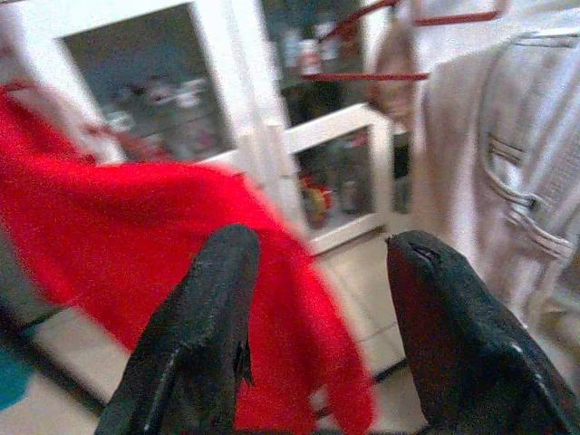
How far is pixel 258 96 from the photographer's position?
2.691 feet

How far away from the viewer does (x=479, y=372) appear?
0.061 metres

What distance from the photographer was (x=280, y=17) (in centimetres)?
81.7

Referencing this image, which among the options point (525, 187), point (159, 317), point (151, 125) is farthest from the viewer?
point (151, 125)

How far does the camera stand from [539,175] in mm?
252

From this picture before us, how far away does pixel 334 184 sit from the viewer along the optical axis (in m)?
1.139

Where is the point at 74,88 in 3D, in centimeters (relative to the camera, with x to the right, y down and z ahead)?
(-40.4, -24.1, 68.3)

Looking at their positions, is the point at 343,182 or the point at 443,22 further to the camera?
the point at 343,182

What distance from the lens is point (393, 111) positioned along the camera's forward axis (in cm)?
53.5

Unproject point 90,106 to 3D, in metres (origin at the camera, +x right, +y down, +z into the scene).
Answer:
(-0.401, -0.221, 0.730)

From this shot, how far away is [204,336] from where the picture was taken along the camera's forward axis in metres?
0.061

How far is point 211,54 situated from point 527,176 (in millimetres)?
665

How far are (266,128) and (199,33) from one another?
241 mm

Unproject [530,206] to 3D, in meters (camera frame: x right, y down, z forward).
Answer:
(0.170, -0.008, 0.261)

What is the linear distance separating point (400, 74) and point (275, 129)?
45.3 cm

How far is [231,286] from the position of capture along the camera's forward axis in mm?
71

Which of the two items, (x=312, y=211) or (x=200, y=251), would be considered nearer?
(x=200, y=251)

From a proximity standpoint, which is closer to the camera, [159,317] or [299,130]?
[159,317]

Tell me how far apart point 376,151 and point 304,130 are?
0.902ft

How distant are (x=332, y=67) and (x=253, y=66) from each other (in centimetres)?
23.0

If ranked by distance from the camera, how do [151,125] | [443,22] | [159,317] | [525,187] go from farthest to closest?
[151,125]
[443,22]
[525,187]
[159,317]

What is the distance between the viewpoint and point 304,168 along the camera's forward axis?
1040 millimetres
